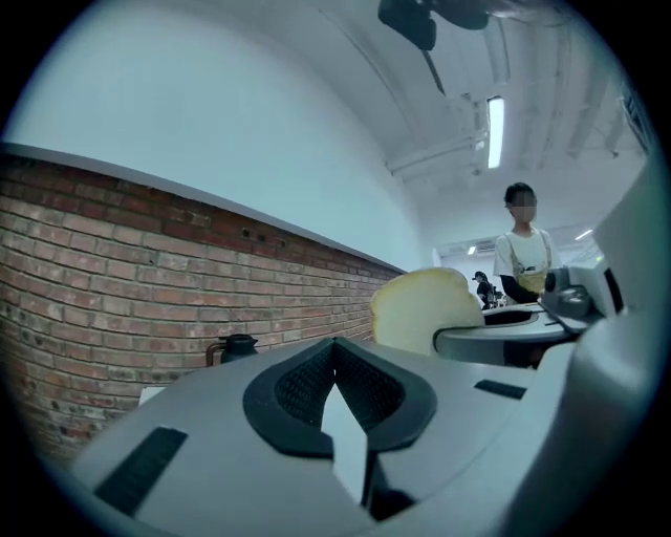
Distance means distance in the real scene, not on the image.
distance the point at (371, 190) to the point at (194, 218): 1.323 meters
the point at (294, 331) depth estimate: 0.760 meters
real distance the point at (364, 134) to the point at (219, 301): 1.965 meters
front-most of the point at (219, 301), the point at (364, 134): the point at (219, 301)
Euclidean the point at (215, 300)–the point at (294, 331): 0.406 meters
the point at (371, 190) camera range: 1.335 meters
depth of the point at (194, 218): 0.458 meters
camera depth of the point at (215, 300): 0.504 meters
